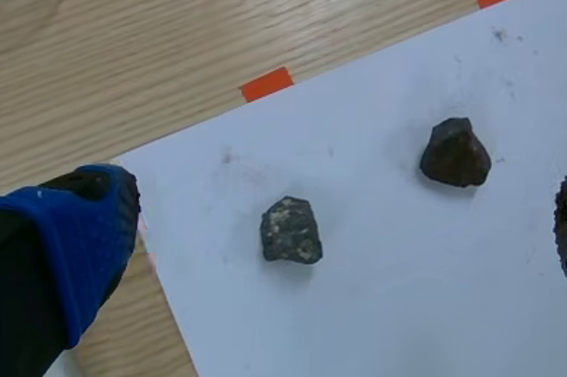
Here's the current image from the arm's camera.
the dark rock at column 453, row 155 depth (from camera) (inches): 8.2
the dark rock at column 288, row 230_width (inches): 0.8
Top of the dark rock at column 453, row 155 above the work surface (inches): 0.8
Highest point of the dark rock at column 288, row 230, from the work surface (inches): 0.8
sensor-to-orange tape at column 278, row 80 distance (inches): 8.8
